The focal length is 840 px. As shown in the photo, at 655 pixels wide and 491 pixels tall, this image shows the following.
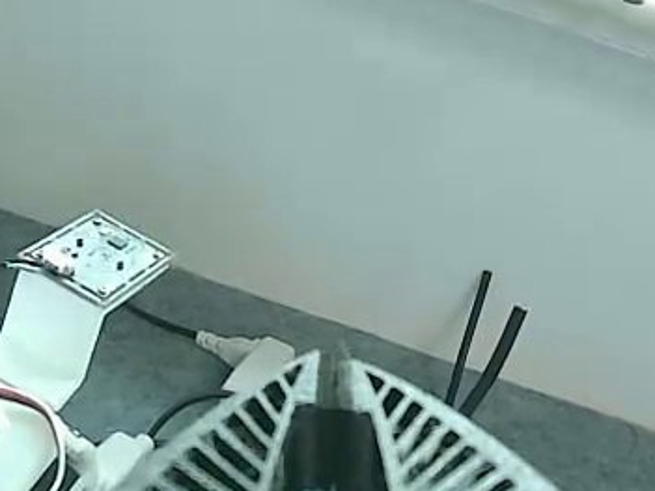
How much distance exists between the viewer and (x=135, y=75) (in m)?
0.487

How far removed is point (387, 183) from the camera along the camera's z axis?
0.478 m

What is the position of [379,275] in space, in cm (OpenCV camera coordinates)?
(3.2, 1.8, 51.8)

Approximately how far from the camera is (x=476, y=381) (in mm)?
530

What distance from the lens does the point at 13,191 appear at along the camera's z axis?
1.864 feet

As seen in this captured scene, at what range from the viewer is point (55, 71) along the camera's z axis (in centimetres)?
50.4

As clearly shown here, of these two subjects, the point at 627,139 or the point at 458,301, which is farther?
the point at 458,301

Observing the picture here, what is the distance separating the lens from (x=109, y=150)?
0.525 metres

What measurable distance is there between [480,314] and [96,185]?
0.830 feet

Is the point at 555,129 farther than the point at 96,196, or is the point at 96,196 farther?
the point at 96,196

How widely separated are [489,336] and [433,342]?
3.7 centimetres

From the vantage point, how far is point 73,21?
1.574ft

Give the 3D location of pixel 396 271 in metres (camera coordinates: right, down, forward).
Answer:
(0.042, 0.016, 0.512)

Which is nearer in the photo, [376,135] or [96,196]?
[376,135]

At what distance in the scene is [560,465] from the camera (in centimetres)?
48.9

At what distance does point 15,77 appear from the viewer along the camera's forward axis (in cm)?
51.4

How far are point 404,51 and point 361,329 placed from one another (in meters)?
0.196

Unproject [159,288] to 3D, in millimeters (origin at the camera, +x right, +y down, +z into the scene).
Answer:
(-105, 27, 547)

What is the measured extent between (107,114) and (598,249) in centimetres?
29.6

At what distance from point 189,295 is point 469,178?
0.199 m

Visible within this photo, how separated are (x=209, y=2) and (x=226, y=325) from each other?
0.645ft
